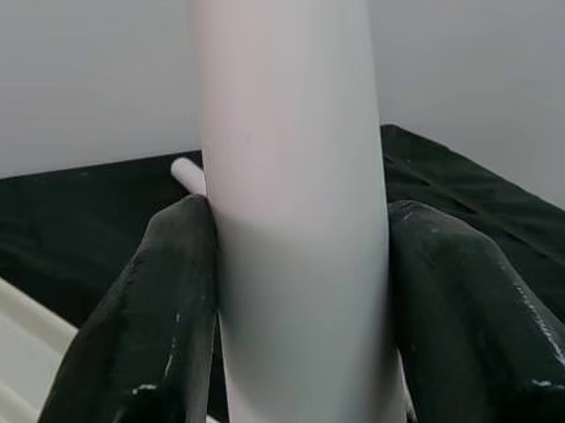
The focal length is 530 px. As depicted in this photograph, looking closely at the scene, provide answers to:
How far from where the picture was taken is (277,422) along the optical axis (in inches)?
3.41

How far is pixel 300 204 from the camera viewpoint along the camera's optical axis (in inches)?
3.10

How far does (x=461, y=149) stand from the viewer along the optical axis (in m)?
0.865

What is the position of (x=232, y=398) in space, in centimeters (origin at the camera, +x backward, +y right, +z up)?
(-9.4, -0.9, -3.3)

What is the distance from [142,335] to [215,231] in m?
0.029

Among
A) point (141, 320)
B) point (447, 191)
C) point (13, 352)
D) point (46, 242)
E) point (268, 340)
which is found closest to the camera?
point (141, 320)

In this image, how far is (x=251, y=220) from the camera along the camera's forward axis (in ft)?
0.269

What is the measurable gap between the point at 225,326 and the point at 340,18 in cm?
5.3

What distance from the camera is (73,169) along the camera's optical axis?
0.538 meters

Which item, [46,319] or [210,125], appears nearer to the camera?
[210,125]

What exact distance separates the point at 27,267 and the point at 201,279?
411 mm

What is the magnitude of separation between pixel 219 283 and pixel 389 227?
29 mm

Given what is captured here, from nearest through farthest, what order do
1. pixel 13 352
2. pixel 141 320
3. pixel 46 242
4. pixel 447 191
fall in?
pixel 141 320, pixel 13 352, pixel 46 242, pixel 447 191

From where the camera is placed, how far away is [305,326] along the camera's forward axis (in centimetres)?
8.0

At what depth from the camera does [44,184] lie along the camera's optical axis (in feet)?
1.707

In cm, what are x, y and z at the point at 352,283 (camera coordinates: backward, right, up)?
(-8.0, 1.0, -1.1)

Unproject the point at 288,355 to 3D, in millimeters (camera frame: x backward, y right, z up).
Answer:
(-82, 1, -22)

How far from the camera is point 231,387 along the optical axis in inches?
3.67

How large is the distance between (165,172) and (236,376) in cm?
51.5

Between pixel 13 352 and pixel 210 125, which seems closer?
pixel 210 125

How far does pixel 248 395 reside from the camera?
8.9 cm

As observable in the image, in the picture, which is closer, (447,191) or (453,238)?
(453,238)

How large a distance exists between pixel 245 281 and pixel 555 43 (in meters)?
0.901
